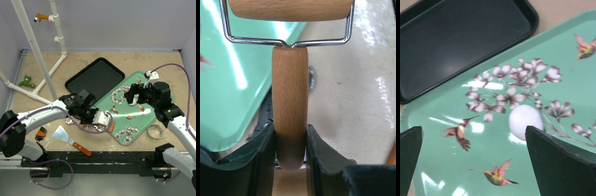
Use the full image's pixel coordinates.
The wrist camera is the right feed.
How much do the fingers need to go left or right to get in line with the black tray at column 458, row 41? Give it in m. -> 0.035 metres to the left
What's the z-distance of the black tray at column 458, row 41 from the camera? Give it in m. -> 0.393 metres
